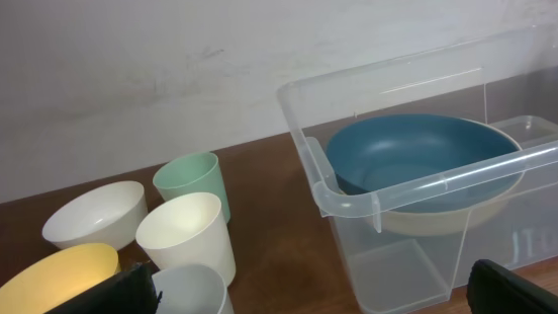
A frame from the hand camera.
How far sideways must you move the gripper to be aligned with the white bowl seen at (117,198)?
Left: 10.8 in
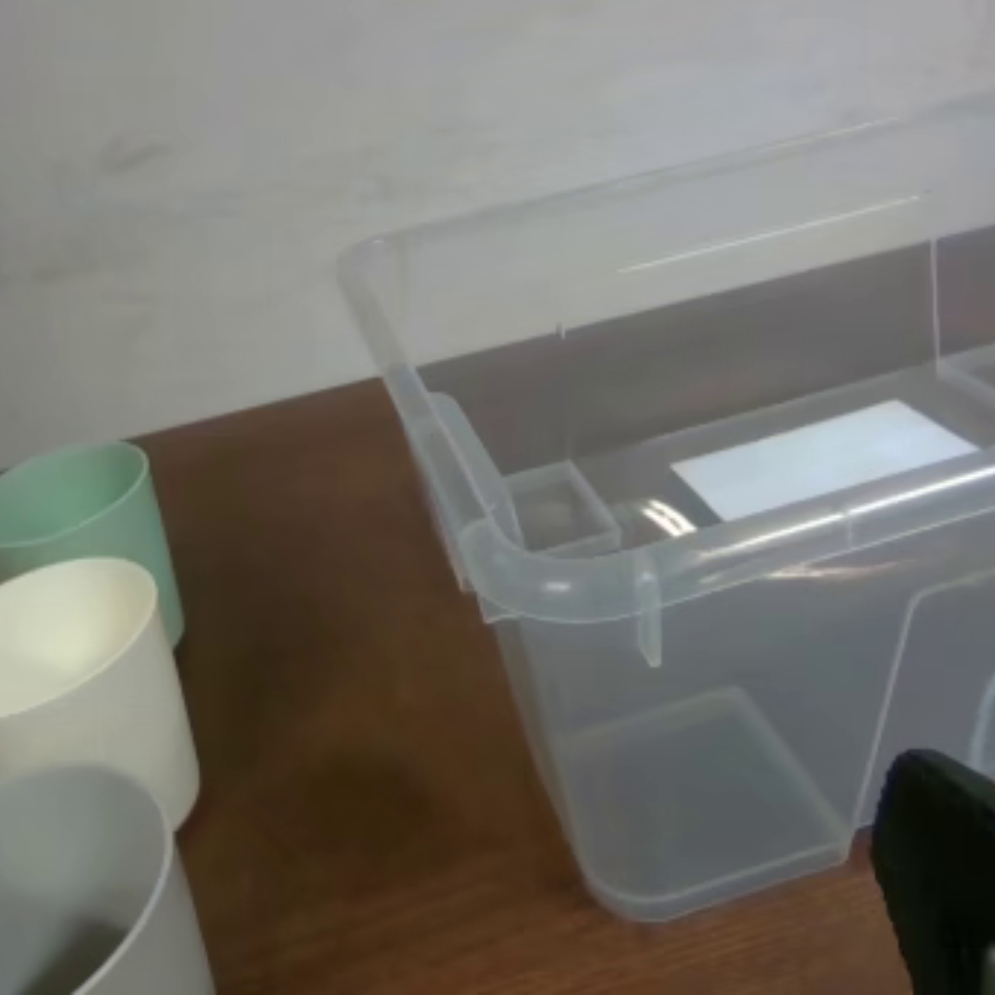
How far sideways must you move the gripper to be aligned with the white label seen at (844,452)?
Right: 7.6 in
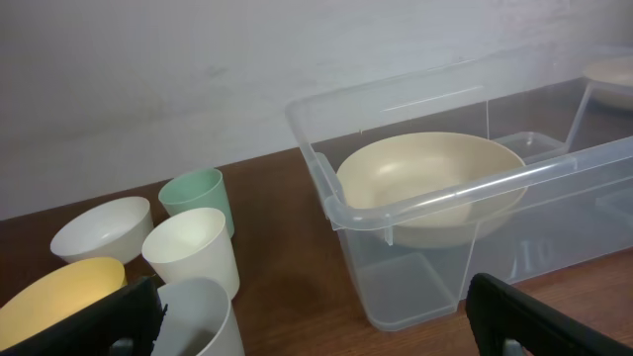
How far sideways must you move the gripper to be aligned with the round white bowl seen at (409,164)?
Right: 4.8 in
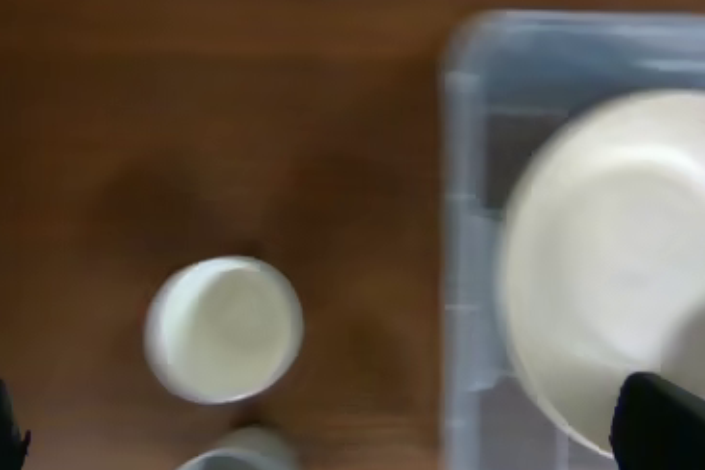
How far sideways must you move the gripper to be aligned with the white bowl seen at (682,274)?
Right: 8.8 in
